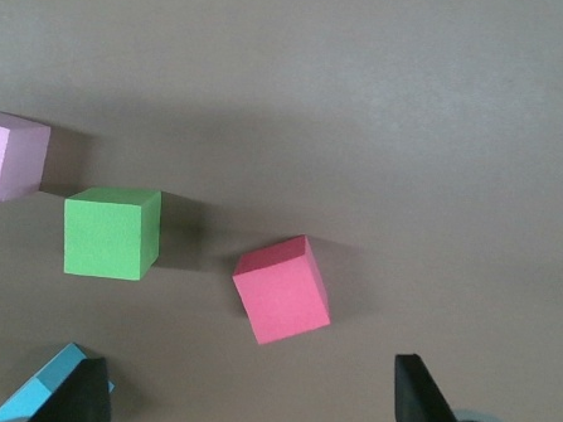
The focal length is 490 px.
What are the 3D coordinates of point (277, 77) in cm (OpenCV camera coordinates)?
(-0.3, -11.1, 39.8)

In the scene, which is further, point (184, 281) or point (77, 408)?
point (184, 281)

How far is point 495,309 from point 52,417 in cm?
39.2

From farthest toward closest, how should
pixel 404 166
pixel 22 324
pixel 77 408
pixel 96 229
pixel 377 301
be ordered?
pixel 22 324, pixel 377 301, pixel 404 166, pixel 96 229, pixel 77 408

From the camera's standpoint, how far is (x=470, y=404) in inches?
17.53

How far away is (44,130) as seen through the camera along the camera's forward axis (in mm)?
413

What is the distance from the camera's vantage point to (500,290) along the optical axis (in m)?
0.421

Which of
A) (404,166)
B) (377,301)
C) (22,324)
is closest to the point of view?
(404,166)

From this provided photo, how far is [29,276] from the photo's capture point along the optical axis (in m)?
0.453

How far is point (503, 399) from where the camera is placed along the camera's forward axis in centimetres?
44.2

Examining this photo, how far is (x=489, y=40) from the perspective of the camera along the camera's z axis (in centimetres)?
37.9

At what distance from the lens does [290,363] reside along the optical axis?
451 millimetres

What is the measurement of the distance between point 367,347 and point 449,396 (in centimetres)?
8.7

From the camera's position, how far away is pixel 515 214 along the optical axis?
16.00 inches

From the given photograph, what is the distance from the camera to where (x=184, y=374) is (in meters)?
0.461

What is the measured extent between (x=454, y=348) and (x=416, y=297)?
5.8 cm

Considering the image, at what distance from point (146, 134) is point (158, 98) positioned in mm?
32

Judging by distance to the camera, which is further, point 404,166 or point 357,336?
point 357,336

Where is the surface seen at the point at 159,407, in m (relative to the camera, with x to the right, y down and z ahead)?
(-0.115, 0.185, 0.470)

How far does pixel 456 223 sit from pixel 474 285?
0.188 ft

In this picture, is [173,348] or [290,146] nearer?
[290,146]

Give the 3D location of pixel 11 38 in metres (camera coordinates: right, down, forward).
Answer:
(-0.231, -0.148, 0.408)

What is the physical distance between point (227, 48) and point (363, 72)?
0.372 ft
